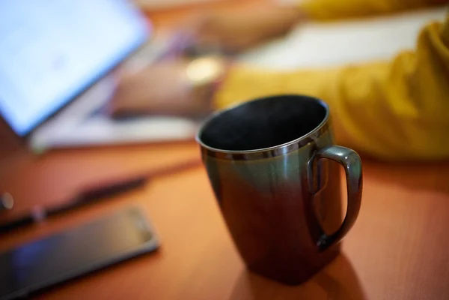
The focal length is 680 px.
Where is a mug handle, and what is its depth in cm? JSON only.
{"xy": [352, 190], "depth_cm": 45.2}
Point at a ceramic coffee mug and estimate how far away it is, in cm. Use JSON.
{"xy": [280, 184], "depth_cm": 46.4}
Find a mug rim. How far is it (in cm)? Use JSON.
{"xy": [269, 149], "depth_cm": 45.5}
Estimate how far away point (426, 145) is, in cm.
58.4
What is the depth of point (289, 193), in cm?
46.7
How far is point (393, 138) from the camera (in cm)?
59.8
